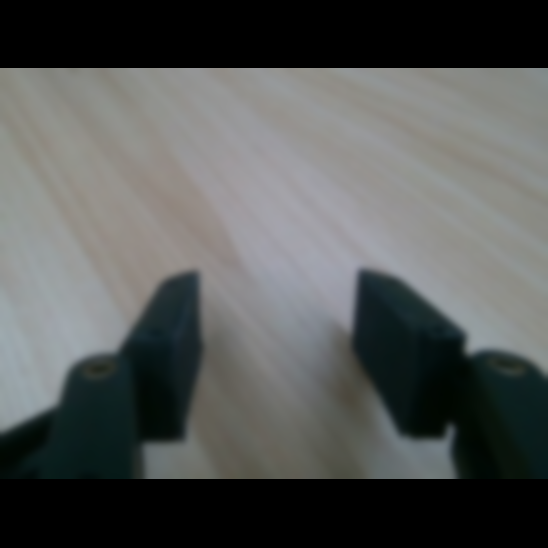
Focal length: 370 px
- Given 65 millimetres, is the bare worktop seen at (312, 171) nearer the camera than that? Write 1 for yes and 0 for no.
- 0
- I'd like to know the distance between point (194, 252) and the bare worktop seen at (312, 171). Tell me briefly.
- 58 millimetres
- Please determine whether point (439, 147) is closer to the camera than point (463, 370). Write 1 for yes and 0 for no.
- 0
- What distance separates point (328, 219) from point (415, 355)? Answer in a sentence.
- They're about 73 millimetres apart.
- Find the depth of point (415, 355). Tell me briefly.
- 69 millimetres, roughly.
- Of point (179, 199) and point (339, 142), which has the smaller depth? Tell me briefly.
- Point (179, 199), I think.
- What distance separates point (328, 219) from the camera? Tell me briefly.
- 134 millimetres.
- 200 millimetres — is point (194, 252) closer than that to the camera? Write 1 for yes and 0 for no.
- 1
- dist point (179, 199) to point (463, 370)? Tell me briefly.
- Estimated: 105 millimetres.
